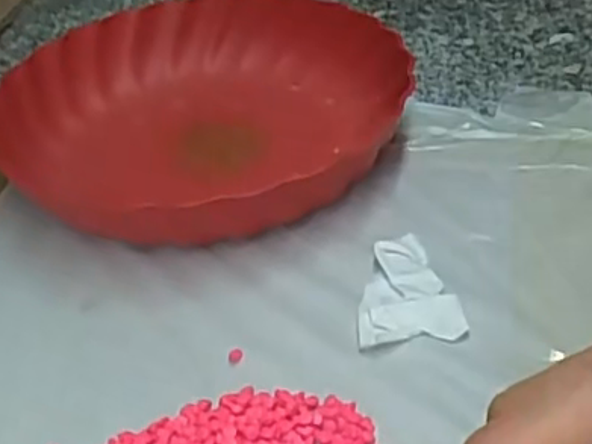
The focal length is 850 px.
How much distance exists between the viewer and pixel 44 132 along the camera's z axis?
54.3cm

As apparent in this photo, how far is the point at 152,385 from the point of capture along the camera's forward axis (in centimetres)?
38.8

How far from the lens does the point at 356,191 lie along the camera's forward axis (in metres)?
0.481

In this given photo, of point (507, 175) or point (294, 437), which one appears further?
point (507, 175)

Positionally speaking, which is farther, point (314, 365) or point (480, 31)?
point (480, 31)

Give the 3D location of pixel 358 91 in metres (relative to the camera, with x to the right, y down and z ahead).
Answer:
(0.041, -0.085, 0.548)

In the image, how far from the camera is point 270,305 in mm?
417

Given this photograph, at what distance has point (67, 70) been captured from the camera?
22.69 inches

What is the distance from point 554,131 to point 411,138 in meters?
0.090

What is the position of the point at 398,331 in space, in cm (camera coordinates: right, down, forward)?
(4.7, 5.0, 38.6)

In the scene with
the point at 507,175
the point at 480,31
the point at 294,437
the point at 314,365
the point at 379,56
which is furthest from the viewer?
the point at 480,31

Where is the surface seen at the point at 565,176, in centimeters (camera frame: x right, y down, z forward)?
(15.5, -2.6, 47.7)

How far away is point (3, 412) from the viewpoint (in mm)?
386

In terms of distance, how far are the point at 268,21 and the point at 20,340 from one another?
287 millimetres

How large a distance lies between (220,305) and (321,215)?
8.0 centimetres

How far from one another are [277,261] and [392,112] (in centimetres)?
14.1

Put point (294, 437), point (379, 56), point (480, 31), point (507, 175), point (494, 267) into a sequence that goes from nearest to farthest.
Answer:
1. point (294, 437)
2. point (494, 267)
3. point (507, 175)
4. point (379, 56)
5. point (480, 31)

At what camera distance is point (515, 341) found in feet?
1.250

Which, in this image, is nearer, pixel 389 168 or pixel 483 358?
pixel 483 358

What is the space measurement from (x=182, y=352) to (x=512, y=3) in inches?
17.82

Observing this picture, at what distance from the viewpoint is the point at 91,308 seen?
0.429 meters

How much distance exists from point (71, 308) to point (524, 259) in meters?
0.229

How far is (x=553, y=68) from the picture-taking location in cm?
59.8
